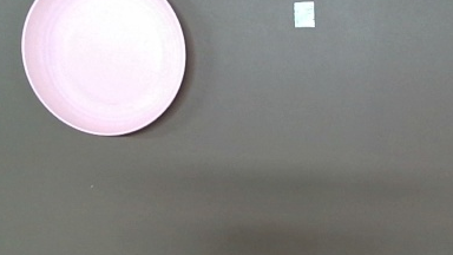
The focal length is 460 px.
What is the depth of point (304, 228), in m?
0.594
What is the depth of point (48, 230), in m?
0.606
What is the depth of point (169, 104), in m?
0.556
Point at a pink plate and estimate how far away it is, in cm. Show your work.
Location: (104, 57)
Edge pixels: (23, 50), (184, 50)
Span in the image = 184 − 23 = 161 px
Real span ≈ 19.9 cm
Distance = focal length × real span / span in the image = 460 × 19.9 / 161 = 56.9 cm
